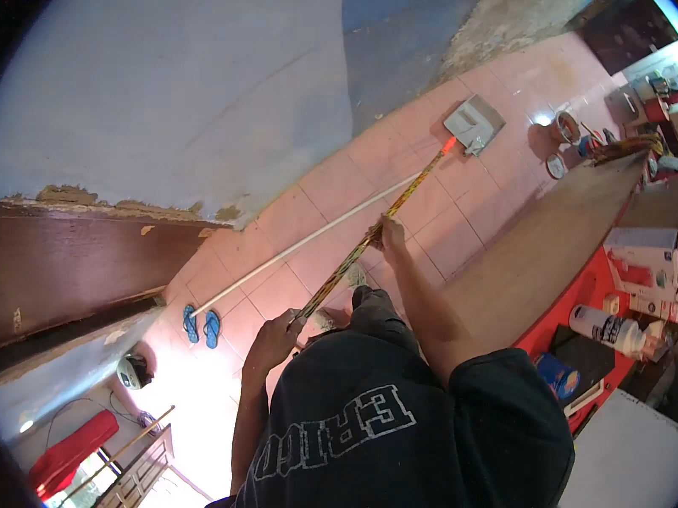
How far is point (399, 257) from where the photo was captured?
1.758ft

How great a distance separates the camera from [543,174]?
1.23 meters

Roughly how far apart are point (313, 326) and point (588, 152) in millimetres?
2083

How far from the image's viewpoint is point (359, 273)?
4.217ft

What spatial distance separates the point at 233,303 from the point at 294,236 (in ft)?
1.67

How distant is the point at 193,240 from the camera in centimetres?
123.0

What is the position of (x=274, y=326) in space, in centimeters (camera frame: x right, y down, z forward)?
(-11.8, 13.0, 45.3)

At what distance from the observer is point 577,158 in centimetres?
119.0

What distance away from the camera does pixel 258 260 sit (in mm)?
1341

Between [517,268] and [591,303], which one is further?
[517,268]

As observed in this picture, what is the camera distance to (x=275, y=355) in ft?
1.35

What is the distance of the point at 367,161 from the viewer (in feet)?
4.13

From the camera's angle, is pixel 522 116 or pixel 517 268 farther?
pixel 522 116

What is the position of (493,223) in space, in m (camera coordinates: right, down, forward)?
(0.857, -0.174, 1.268)

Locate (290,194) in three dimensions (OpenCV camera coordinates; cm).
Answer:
(-24.8, -30.1, 129.8)

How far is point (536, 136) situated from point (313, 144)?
136.7cm

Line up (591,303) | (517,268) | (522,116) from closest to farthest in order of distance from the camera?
(591,303) → (517,268) → (522,116)

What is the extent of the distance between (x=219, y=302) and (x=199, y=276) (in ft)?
0.63

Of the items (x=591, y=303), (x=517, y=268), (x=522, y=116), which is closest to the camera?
(x=591, y=303)

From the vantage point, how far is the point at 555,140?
1.18 meters

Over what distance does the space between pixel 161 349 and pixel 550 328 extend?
6.419 ft

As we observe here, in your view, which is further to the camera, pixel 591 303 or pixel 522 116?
pixel 522 116

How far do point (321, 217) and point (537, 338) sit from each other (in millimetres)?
1067
